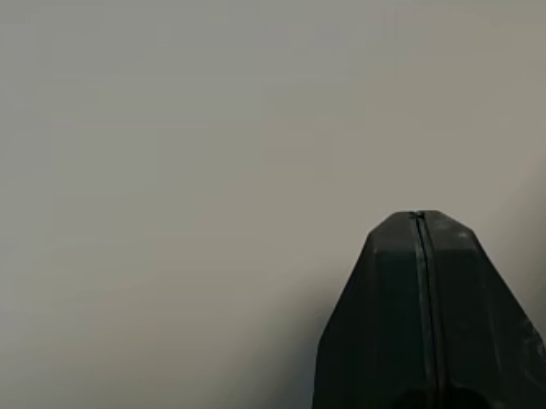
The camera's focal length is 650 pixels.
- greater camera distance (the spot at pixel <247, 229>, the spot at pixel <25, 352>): the spot at pixel <247, 229>
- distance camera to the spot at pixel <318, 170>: 0.17 m
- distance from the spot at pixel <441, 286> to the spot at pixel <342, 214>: 0.08 m
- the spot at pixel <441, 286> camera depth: 0.09 m
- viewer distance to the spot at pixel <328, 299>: 0.15 m
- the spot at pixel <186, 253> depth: 0.15 m
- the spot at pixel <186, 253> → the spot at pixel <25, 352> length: 0.04 m
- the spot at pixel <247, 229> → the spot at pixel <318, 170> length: 0.03 m
